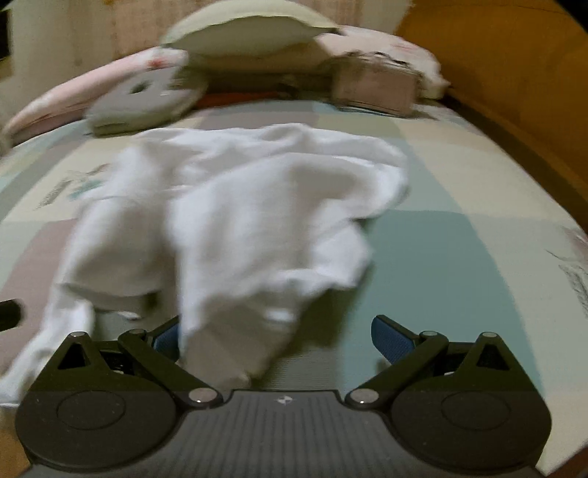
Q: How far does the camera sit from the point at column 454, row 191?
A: It's 32.2 centimeters away.
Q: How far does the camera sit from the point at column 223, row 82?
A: It's 65.7 centimeters away.
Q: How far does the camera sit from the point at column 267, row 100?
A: It's 62.1 centimeters away.
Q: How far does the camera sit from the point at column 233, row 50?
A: It's 55.5 centimeters away.
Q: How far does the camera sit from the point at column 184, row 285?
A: It's 12.7 centimeters away.
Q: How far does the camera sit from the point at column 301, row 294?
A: It's 16.7 centimeters away.
